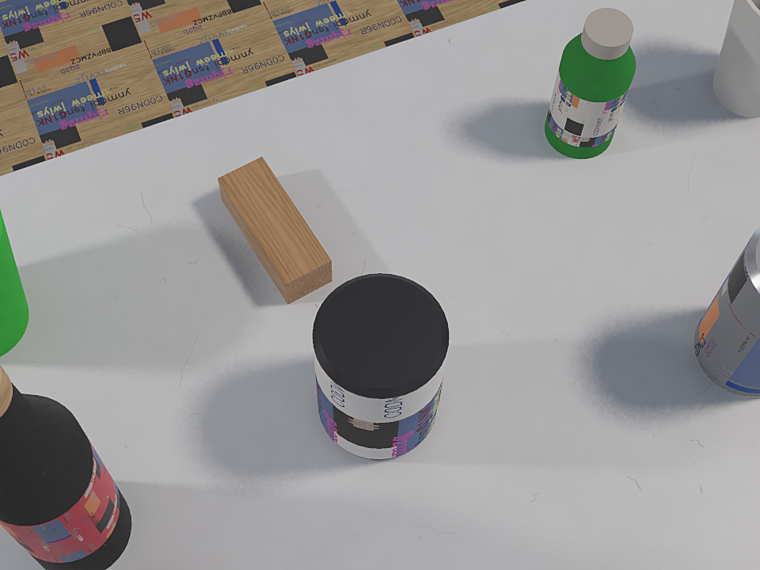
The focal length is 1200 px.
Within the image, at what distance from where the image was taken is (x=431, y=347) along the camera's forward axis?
639 mm

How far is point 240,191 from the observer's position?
0.775 meters

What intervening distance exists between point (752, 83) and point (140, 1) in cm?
140.0

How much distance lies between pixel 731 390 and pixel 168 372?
0.350m

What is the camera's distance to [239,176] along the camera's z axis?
0.780 meters

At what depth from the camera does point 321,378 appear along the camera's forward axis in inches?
25.86

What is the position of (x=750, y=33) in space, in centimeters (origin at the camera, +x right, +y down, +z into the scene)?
(23.7, -16.1, 76.6)

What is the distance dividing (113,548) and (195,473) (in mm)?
67

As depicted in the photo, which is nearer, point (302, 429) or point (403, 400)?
point (403, 400)

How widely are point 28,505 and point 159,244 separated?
261mm

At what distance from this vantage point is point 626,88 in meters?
0.764

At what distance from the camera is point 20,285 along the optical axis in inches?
28.85

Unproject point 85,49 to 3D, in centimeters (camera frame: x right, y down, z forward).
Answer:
(-47.9, -38.4, 195.1)

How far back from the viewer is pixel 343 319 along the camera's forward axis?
25.43 inches

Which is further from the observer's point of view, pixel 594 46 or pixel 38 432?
pixel 594 46

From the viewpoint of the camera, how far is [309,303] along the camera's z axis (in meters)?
0.772

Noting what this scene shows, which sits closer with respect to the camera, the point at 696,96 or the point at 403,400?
the point at 403,400
